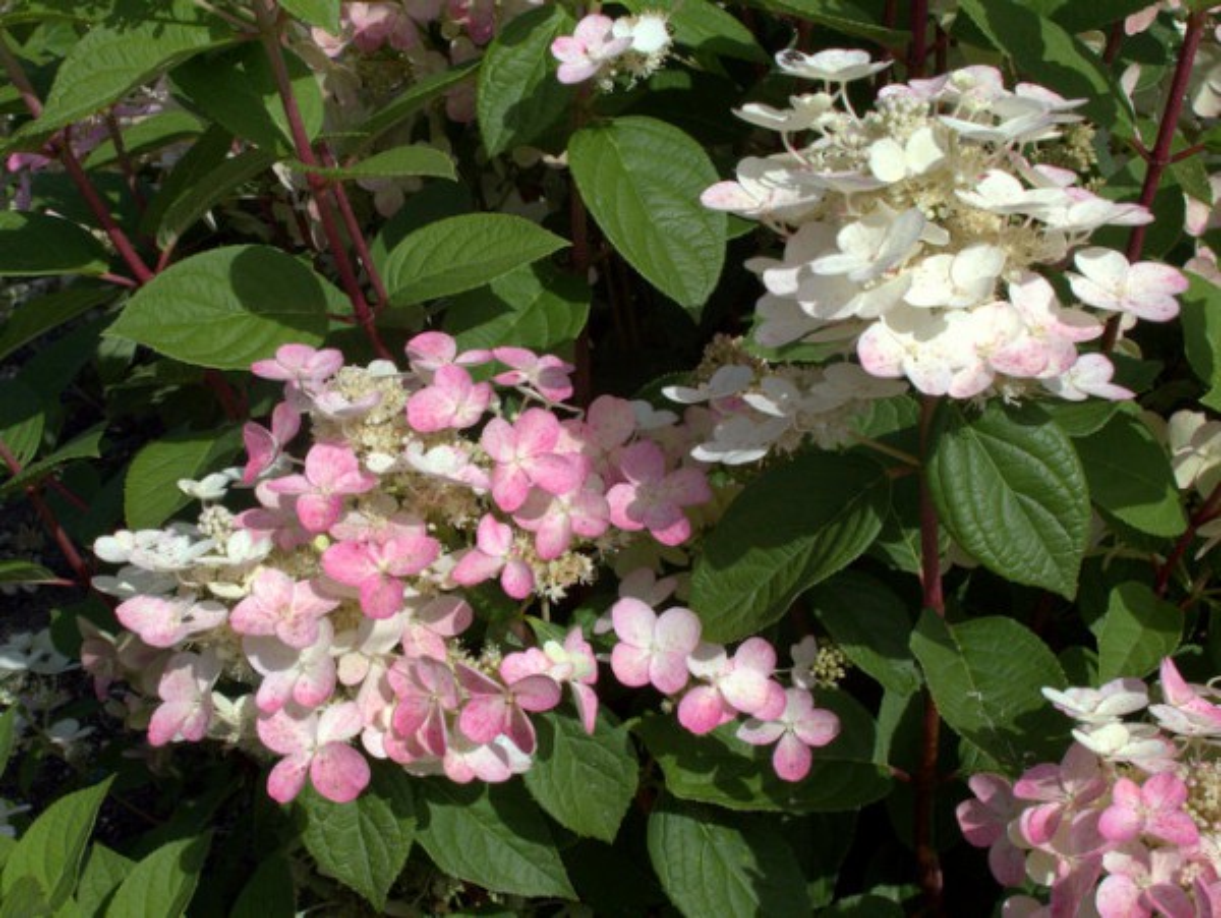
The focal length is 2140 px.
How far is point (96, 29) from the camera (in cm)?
73.6
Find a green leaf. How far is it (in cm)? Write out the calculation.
Pixel: (756, 772)
Opposite edges: (658, 762), (888, 772)
Size in the image = √((888 - 658)² + (772 - 762)²) = 230 px
Actual size ≈ 8.3 cm
Depth = focal length · actual size / size in the image = 2140 · 8.3 / 230 = 77.2 cm
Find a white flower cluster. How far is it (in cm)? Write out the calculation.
Pixel: (939, 231)
Opposite edges: (739, 112), (1163, 320)
Size in the image = √((1163 - 739)² + (320 - 112)²) = 472 px
Actual size ≈ 13.7 cm
Depth = focal length · actual size / size in the image = 2140 · 13.7 / 472 = 62.1 cm
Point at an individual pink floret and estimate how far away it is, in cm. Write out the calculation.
Pixel: (379, 568)
Opposite edges: (332, 579), (440, 552)
Size in the image = √((440 - 332)² + (579 - 552)²) = 111 px
Actual size ≈ 3.5 cm
Depth = focal length · actual size / size in the image = 2140 · 3.5 / 111 = 67.5 cm
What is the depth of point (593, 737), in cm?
76.2
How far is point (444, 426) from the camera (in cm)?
70.6
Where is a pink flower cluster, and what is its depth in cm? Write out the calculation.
Pixel: (397, 564)
Opposite edges: (98, 680), (684, 454)
Size in the image = √((684 - 98)² + (680 - 454)²) = 628 px
Actual size ≈ 20.6 cm
Depth = focal length · actual size / size in the image = 2140 · 20.6 / 628 = 70.2 cm
